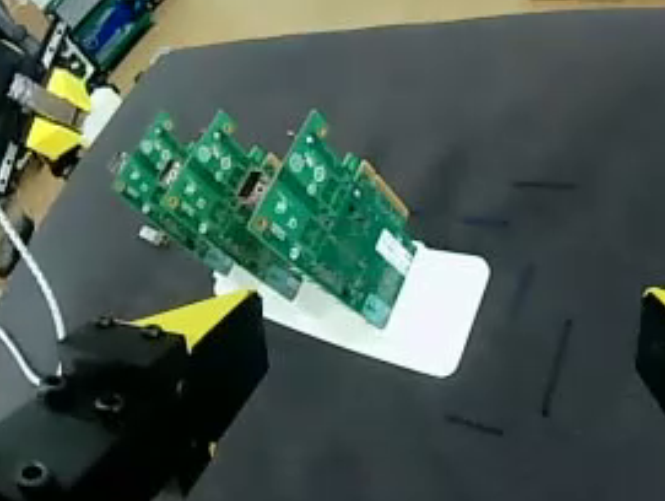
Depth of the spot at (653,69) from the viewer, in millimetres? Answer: 299 mm from the camera.
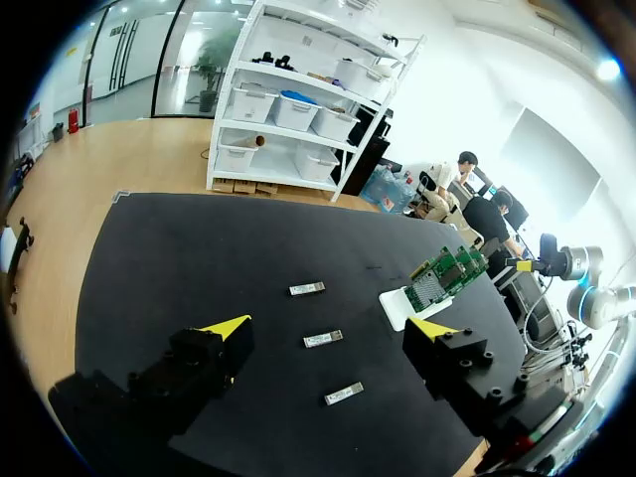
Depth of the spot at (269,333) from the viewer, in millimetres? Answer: 254 mm from the camera.
